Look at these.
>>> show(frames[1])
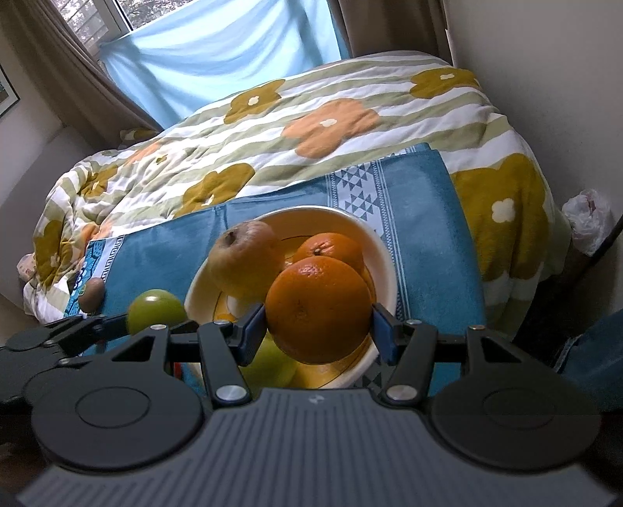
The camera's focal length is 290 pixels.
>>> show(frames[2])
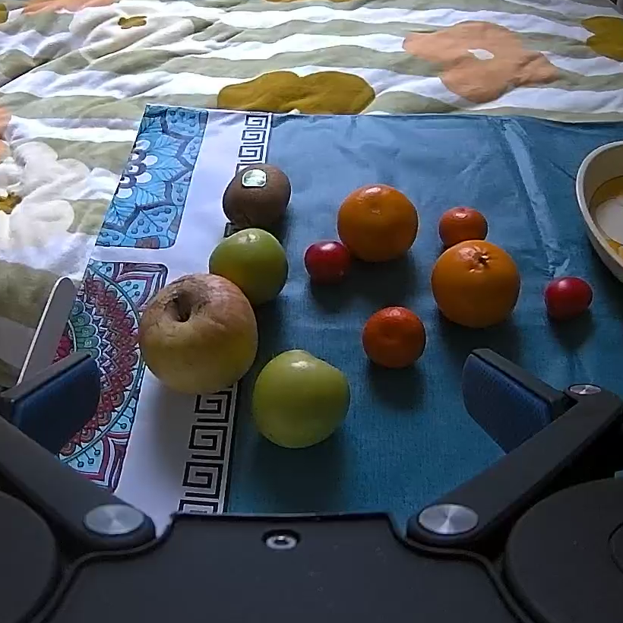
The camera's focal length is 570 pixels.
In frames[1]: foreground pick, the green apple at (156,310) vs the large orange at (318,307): The large orange.
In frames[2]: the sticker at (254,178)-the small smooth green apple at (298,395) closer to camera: The small smooth green apple.
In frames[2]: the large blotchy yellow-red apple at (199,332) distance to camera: 31 centimeters.
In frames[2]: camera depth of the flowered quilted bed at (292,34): 108 centimeters.
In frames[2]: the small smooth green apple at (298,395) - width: 5 centimeters.
